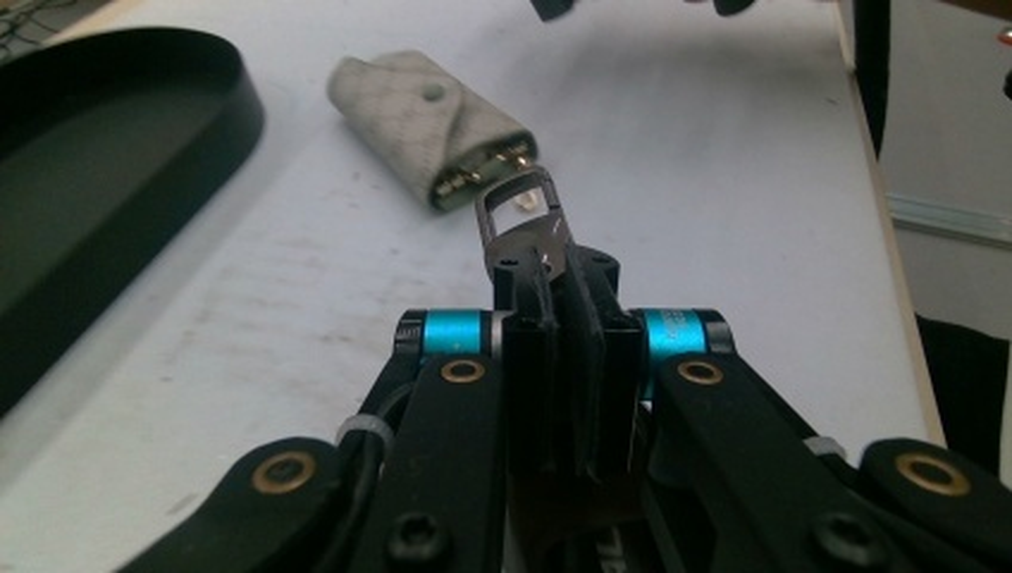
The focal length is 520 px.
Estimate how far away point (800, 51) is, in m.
0.306
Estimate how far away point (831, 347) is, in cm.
18.4
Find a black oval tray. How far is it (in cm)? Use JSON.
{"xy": [132, 111], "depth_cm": 30.2}
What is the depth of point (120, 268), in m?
0.212
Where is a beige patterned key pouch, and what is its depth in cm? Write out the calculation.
Location: (452, 144)
Edge pixels: (386, 161), (462, 85)
Span in the image = √((462 − 386)² + (161 − 85)²) = 107 px
Actual span ≈ 5.1 cm
Distance = focal length × actual span / span in the image = 520 × 5.1 / 107 = 24.8 cm
